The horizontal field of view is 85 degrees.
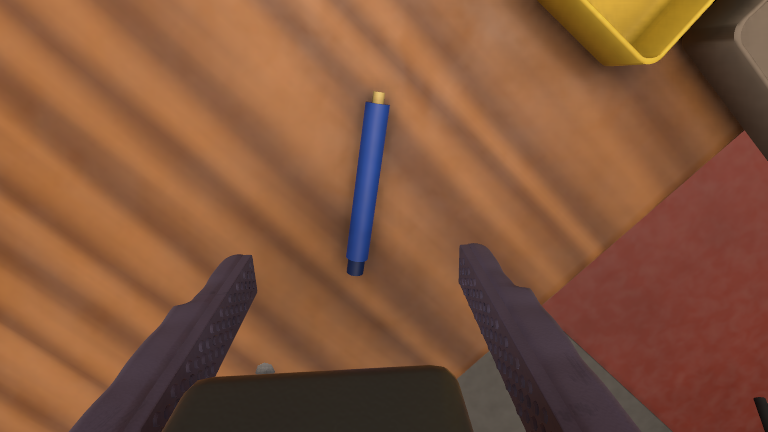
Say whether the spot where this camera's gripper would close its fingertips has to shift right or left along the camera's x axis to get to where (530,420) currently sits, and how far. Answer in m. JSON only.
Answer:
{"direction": "right", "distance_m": 0.043}

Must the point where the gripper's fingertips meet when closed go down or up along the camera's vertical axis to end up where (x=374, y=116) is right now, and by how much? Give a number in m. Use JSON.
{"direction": "up", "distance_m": 0.083}

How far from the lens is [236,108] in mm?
272

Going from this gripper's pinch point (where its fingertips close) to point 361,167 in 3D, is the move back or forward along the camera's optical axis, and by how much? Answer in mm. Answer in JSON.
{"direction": "forward", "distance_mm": 107}

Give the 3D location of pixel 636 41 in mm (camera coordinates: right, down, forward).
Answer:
(157, -109, 260)

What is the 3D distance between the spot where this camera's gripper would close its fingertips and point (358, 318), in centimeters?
16.9

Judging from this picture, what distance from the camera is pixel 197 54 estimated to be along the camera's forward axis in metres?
0.261

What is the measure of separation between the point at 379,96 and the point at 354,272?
0.399ft

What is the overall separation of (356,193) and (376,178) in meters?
0.017

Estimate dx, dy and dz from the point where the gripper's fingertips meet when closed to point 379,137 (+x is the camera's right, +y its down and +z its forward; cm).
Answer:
(0.8, -7.1, 10.0)

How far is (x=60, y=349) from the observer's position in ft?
1.059

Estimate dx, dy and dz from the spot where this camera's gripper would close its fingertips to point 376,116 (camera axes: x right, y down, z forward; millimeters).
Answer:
(6, -83, 95)

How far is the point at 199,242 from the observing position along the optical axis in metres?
0.300

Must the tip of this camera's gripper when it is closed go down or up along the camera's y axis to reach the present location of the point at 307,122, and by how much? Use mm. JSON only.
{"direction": "up", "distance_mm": 83}

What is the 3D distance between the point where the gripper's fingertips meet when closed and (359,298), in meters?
0.158

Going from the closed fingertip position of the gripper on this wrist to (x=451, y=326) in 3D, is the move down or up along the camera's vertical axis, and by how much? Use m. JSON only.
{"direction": "down", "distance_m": 0.067}

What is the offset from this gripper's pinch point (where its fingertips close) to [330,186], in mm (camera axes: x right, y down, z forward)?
(-27, -41, 124)

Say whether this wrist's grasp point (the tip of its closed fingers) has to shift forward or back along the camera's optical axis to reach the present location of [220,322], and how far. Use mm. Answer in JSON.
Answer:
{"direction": "back", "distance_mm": 42}

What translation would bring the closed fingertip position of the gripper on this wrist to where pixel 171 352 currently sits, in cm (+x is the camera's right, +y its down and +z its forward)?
(-4.2, 1.3, -6.3)
